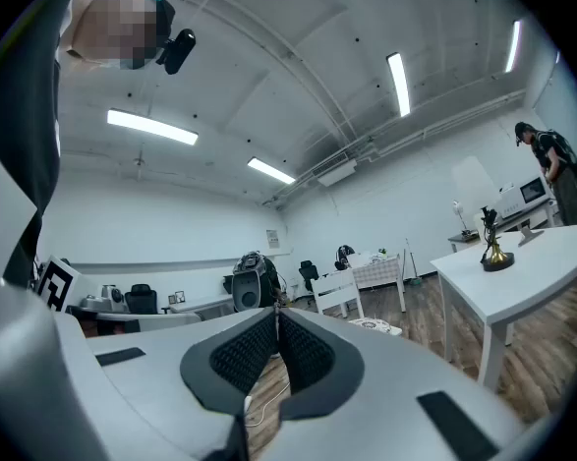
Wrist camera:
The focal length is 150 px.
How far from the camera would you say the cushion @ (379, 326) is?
approx. 0.80 m
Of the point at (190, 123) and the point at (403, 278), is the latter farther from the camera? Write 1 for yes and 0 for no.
1
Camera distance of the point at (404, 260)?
approx. 2.95 m
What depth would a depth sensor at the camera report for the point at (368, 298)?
approx. 2.78 m
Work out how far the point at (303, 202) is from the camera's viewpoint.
approx. 4.60 m
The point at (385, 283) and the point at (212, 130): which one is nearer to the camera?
the point at (212, 130)
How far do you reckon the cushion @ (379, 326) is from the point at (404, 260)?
approx. 2.94 m
